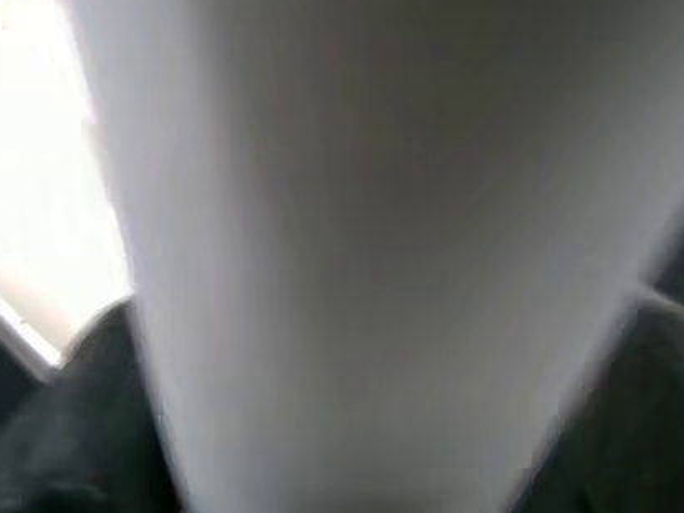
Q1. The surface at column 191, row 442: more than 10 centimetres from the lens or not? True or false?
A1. False.

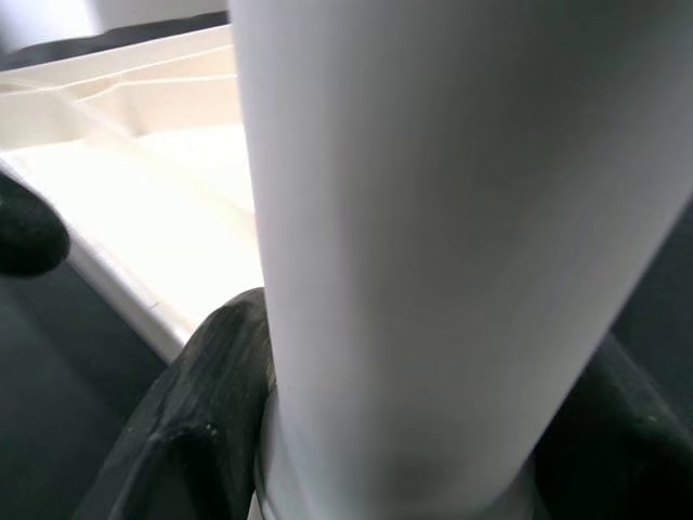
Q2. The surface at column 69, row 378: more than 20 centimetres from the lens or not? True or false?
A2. False.

